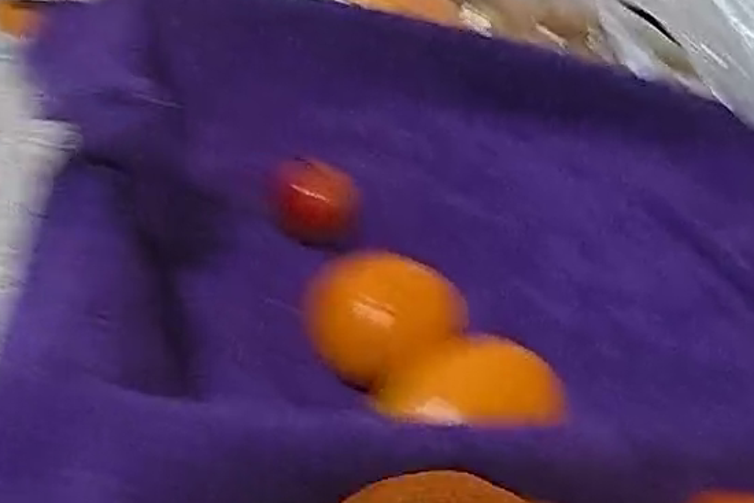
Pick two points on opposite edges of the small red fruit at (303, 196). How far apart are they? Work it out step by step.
Actual size: about 2.5 cm
Opposite edges: (275, 182), (354, 222)
Size in the image = sqrt((354 - 275)^2 + (222 - 182)^2) = 89 px
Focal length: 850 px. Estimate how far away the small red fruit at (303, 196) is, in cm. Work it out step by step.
Depth = focal length * actual size / size in the image = 850 * 2.5 / 89 = 23.9 cm
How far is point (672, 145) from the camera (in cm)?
36.7
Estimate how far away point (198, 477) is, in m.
0.134
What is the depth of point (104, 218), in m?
0.170
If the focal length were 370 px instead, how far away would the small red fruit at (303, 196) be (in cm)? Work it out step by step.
Depth = focal length * actual size / size in the image = 370 * 2.5 / 89 = 10.4 cm
